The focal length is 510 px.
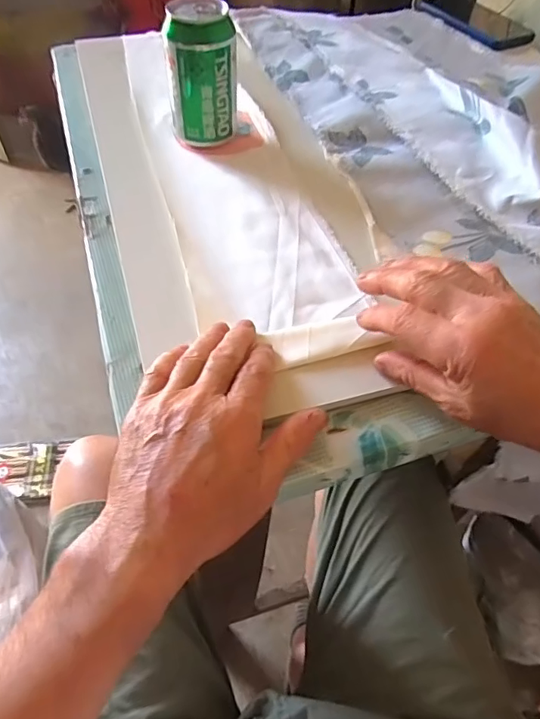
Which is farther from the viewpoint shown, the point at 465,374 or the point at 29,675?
the point at 465,374

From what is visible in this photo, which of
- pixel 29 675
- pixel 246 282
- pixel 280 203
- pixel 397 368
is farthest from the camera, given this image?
pixel 280 203

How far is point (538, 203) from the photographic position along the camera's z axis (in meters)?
0.448

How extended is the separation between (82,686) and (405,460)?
0.747ft

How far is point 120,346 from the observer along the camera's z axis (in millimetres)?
374

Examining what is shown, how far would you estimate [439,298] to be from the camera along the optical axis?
30.8 cm

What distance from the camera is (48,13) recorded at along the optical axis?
1.678 meters

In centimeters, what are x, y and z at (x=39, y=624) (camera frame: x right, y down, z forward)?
(-10.6, 12.2, 23.6)

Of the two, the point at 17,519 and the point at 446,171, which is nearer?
the point at 446,171

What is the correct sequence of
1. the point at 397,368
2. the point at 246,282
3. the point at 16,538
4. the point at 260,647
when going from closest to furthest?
the point at 397,368
the point at 246,282
the point at 16,538
the point at 260,647

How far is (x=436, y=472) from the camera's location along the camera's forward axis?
0.539m

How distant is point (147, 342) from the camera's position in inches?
14.49

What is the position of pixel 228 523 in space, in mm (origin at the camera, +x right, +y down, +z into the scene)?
(-22, 88, 275)

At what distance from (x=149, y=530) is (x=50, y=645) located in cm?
6.3

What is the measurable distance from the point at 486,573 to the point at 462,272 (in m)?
0.485

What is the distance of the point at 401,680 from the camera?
0.421 m

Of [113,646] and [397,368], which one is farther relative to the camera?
[397,368]

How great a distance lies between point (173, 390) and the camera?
0.303 meters

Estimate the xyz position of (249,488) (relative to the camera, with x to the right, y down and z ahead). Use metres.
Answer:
(-0.011, 0.070, 0.280)

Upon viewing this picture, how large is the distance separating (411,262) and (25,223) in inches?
53.30

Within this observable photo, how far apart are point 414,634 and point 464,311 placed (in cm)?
29.3

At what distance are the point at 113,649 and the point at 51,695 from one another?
29mm

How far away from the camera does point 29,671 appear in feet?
0.736
